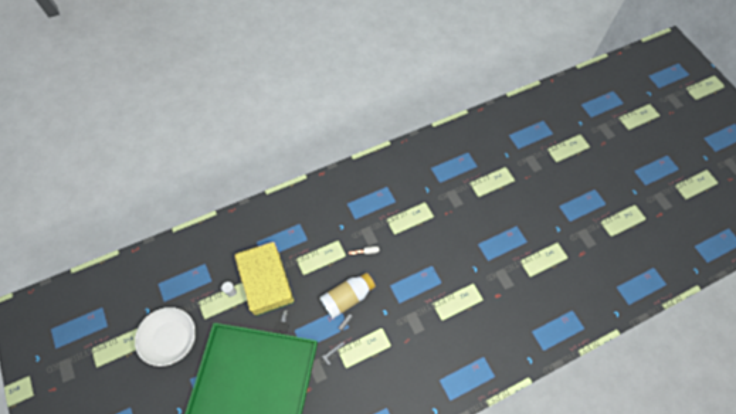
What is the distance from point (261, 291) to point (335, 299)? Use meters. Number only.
0.130
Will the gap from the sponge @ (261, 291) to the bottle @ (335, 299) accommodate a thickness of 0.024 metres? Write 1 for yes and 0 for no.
1
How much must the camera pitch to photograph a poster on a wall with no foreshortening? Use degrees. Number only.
62
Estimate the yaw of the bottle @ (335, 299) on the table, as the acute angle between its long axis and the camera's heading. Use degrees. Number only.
59
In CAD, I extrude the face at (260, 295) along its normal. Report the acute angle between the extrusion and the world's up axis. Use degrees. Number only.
0
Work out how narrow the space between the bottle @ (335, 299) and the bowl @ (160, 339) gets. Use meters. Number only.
0.217
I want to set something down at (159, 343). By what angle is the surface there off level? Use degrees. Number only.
2
